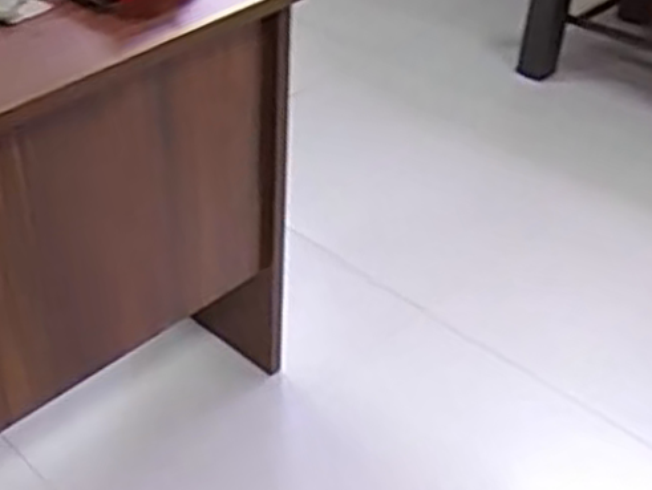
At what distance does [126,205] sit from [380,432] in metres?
0.758

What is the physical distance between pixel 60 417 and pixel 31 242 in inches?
20.26

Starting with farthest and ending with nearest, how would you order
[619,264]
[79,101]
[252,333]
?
[619,264]
[252,333]
[79,101]

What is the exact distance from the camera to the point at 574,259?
227.4 centimetres

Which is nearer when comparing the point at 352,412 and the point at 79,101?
the point at 79,101

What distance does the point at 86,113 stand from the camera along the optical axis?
42.86 inches

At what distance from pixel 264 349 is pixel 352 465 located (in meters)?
0.256

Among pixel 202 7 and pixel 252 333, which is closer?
pixel 202 7

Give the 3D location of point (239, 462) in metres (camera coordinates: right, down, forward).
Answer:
(-0.155, 0.388, 1.689)

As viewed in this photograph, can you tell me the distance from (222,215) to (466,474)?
753 millimetres

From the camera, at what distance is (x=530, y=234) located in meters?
2.310

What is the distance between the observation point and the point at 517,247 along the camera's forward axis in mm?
2288

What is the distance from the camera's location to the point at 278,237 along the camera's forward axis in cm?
145.8

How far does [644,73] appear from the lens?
8.054 ft

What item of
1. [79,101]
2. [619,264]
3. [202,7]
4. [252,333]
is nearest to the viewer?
[79,101]

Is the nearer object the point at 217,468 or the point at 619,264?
the point at 217,468

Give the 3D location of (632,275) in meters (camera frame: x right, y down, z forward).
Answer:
(0.673, 0.069, 2.270)

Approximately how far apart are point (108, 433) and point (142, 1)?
2.523 ft

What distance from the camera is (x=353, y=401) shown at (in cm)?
177.8

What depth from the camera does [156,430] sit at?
1.625m

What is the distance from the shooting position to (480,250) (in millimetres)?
2254

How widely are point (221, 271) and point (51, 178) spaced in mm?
377

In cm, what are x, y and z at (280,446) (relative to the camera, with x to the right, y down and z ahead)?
(-8.2, 35.7, 169.0)
